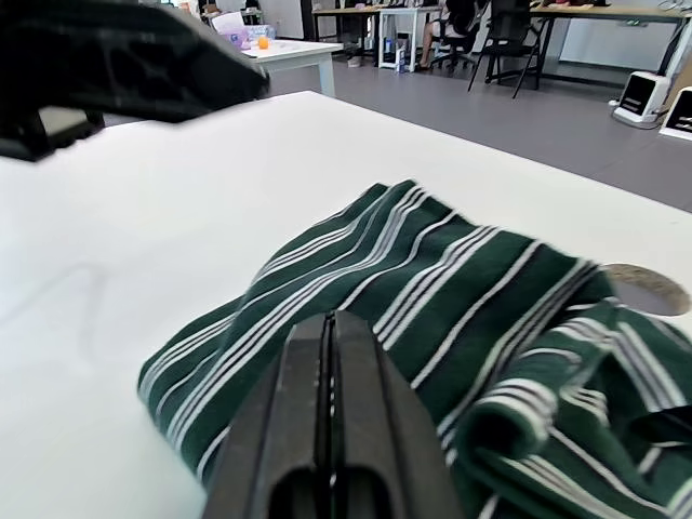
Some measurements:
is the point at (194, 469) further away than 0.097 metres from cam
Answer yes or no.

yes

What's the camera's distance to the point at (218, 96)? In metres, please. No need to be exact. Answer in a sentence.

The point at (218, 96) lies at roughly 0.10 metres from the camera.

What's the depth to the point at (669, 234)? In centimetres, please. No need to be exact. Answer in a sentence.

The point at (669, 234) is at a depth of 27 centimetres.

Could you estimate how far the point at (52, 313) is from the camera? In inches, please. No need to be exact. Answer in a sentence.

The camera is separated from the point at (52, 313) by 9 inches.

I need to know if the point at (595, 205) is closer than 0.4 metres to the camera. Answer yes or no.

yes

